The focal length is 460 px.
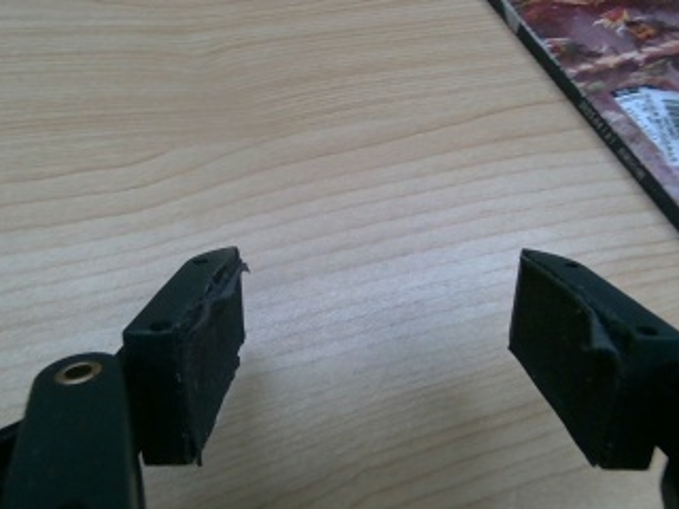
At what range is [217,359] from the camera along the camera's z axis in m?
0.080

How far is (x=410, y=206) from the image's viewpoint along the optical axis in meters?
0.146

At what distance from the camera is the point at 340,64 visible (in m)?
0.180

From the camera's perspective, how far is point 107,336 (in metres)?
0.116

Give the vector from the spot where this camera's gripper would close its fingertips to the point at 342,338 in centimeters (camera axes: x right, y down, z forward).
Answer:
(-0.7, 1.4, 0.8)

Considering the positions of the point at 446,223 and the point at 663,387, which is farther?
the point at 446,223

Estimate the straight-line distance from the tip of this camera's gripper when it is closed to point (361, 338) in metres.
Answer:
0.017

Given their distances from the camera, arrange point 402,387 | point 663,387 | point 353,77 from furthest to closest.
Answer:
1. point 353,77
2. point 402,387
3. point 663,387

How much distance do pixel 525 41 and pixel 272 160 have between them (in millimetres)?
127

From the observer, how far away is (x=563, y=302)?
0.262 feet

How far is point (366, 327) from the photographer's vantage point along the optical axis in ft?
0.406

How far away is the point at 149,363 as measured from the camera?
0.216 ft

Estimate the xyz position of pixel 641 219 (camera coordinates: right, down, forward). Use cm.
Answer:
(10.0, -1.2, 15.2)

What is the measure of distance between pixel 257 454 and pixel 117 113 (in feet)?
0.398

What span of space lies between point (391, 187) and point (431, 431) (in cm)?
7.5

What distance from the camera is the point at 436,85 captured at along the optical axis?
179mm

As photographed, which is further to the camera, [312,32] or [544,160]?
[312,32]

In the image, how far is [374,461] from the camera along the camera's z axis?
0.349 feet

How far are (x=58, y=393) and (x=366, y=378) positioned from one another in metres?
0.073

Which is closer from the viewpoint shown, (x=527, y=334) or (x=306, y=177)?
(x=527, y=334)

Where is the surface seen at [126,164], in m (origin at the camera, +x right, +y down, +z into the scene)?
(-0.068, -0.029, 0.145)

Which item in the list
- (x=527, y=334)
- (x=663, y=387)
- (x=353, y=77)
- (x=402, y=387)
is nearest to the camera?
(x=663, y=387)

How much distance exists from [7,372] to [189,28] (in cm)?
14.2

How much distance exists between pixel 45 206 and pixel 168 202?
0.116 feet

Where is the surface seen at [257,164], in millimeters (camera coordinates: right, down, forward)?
(-27, -29, 150)

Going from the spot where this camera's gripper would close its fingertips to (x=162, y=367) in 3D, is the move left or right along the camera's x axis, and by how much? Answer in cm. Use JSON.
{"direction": "left", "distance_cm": 3.4}

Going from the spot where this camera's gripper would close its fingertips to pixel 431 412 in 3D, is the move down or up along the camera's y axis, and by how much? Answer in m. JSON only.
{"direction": "down", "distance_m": 0.031}
